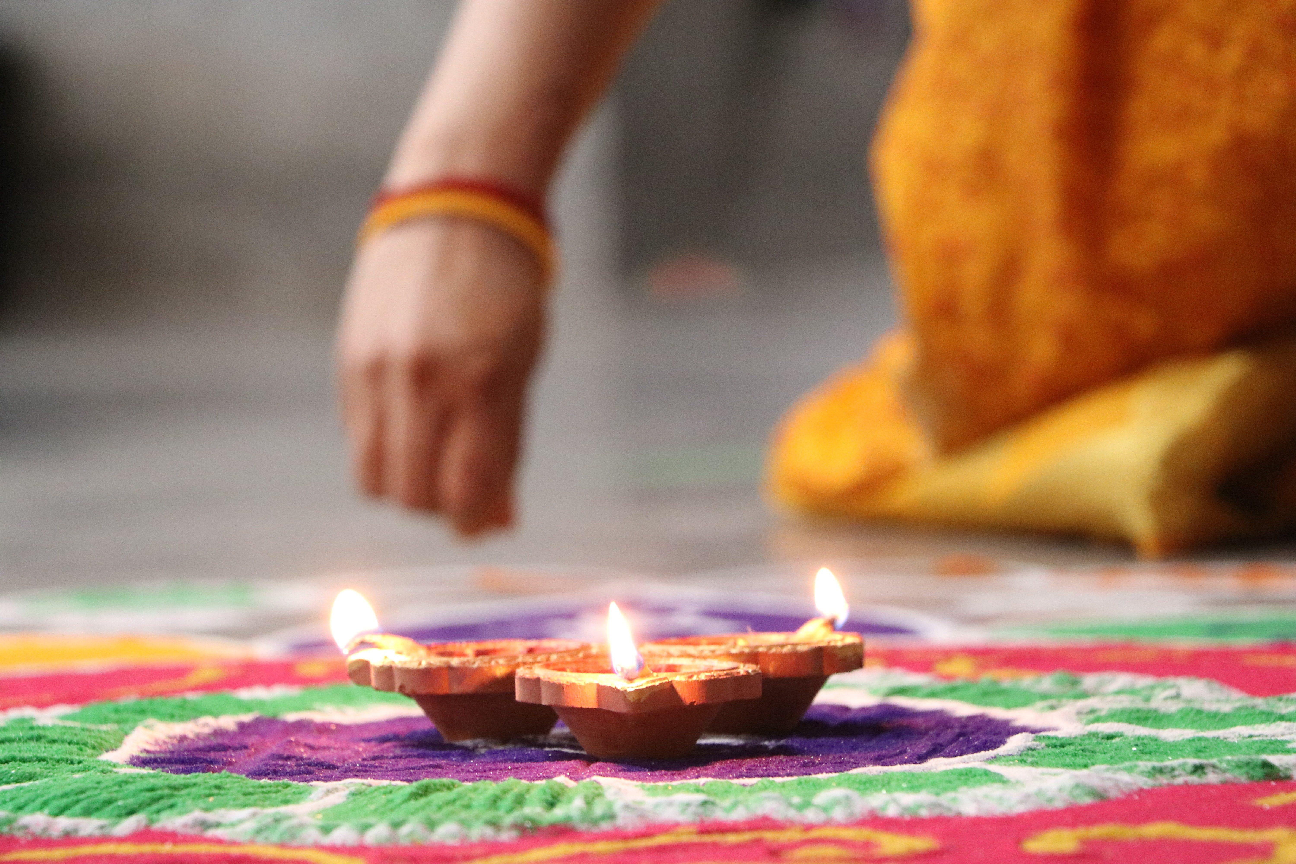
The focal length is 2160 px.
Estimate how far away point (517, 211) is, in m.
0.78
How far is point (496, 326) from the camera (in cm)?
74.0
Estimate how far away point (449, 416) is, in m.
0.74
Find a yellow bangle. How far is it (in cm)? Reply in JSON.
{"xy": [465, 209], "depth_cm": 76.6}
